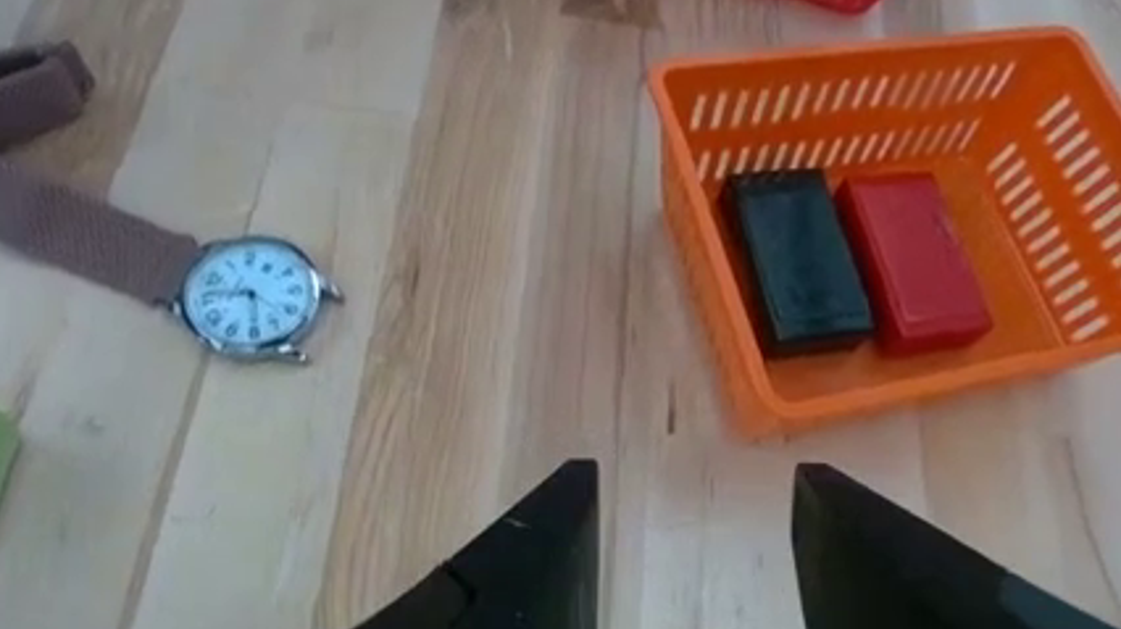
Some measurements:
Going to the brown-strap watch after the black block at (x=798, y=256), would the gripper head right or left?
left
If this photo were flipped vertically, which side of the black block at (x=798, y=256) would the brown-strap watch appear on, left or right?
left
